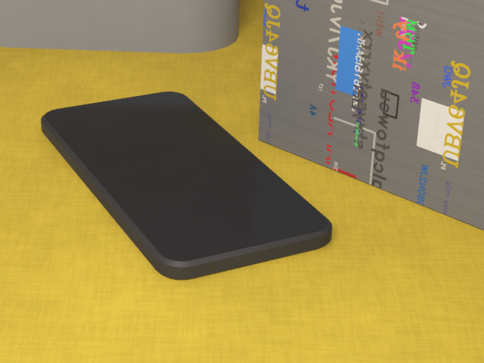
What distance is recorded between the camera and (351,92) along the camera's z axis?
1.590 ft

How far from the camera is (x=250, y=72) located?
0.61 m

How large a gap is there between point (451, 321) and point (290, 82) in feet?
0.48

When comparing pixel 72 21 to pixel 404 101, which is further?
pixel 72 21

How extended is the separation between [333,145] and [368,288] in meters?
0.10

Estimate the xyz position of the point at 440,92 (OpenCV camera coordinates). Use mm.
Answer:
(78, -35, 454)

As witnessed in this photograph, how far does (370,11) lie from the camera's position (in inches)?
18.27

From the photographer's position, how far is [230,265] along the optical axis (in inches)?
16.79

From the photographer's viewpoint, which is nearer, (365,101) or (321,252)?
(321,252)

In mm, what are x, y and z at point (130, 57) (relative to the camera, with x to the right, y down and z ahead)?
(-60, -67, 621)

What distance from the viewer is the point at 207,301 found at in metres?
0.41

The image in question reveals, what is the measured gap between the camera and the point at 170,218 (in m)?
0.45

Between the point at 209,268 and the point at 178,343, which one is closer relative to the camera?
the point at 178,343

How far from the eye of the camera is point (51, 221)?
458 millimetres

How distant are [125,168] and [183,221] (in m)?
0.05

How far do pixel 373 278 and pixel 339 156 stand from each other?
3.42 inches

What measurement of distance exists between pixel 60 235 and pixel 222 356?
3.93 inches

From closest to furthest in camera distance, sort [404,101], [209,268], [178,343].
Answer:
[178,343], [209,268], [404,101]

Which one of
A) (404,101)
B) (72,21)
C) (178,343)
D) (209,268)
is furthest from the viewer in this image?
(72,21)

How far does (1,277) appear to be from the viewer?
419 mm

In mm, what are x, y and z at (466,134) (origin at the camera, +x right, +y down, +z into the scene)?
(88, -19, 452)

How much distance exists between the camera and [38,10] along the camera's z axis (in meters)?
0.62

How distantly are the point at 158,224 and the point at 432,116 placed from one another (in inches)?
4.62
